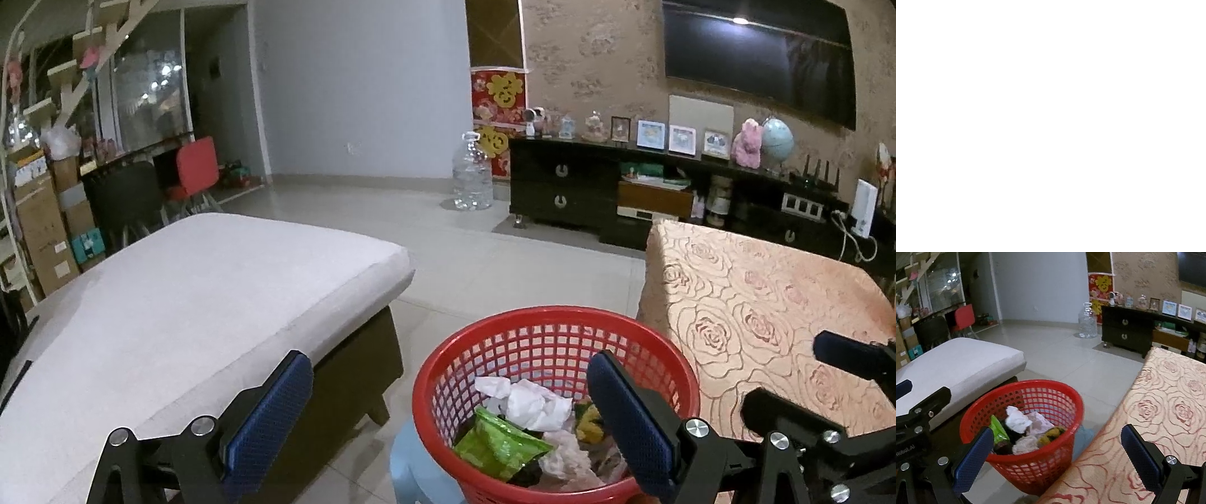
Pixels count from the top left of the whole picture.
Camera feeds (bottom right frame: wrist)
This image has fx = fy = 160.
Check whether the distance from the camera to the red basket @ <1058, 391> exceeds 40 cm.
no
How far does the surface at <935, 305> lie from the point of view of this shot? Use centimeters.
238.0 cm
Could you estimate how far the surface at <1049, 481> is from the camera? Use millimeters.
227 mm
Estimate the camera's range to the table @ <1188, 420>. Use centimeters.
24.1 cm
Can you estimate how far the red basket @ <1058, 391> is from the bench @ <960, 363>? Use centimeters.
45.7 cm
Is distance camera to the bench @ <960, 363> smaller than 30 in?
yes
